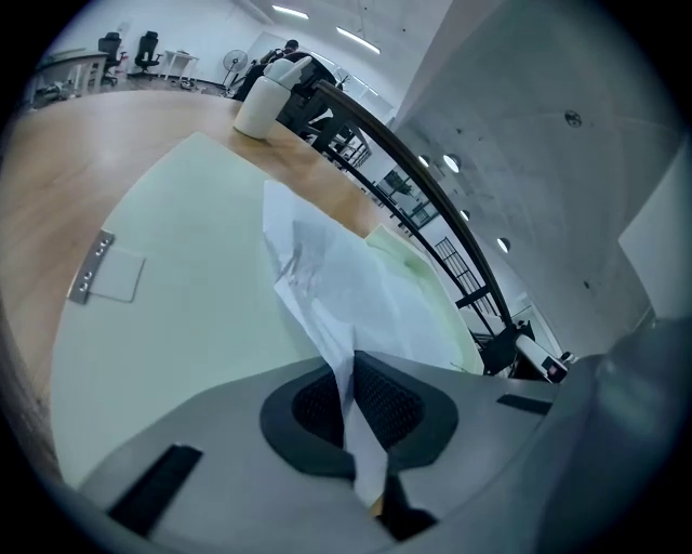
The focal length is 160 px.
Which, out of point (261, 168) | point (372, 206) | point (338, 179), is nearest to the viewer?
point (261, 168)

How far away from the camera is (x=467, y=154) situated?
126.75 inches

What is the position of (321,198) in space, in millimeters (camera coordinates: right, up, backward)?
(-53, 156, -315)

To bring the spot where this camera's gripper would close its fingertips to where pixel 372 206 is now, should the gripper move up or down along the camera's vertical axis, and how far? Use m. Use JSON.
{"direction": "up", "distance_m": 0.310}

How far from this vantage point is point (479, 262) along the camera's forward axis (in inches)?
33.04

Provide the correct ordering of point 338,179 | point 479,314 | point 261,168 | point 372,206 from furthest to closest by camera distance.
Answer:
point 479,314
point 372,206
point 338,179
point 261,168

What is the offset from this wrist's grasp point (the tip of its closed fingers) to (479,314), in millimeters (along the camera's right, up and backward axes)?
(1091, -280, -1021)

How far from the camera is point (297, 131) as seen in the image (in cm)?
61.9

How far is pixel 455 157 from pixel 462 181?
2385 millimetres

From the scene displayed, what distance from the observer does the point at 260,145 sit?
0.272 m

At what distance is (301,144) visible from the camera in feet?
1.555

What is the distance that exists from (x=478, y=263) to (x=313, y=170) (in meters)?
1.029

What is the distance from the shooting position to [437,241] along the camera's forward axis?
7.053 metres

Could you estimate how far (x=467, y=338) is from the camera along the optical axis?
0.311 meters

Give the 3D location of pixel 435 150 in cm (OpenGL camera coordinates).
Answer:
(282.8, 400.1, -417.9)

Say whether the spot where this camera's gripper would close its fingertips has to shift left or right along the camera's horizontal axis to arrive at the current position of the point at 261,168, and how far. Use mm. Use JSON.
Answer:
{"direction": "left", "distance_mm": 155}

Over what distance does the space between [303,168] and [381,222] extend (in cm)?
29.2

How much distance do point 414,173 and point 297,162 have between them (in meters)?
0.544

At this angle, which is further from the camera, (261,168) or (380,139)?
(380,139)

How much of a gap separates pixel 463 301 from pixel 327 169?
127.1 cm

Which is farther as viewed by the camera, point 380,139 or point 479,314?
point 479,314

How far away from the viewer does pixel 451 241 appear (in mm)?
6659

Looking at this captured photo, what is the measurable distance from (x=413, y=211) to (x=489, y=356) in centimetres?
713.6

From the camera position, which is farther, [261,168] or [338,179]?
[338,179]

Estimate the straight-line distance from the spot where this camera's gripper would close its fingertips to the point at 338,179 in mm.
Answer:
540

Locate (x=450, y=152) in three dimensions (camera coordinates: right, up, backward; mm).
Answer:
(3029, 3622, -3692)

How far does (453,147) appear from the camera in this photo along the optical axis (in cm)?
341.3
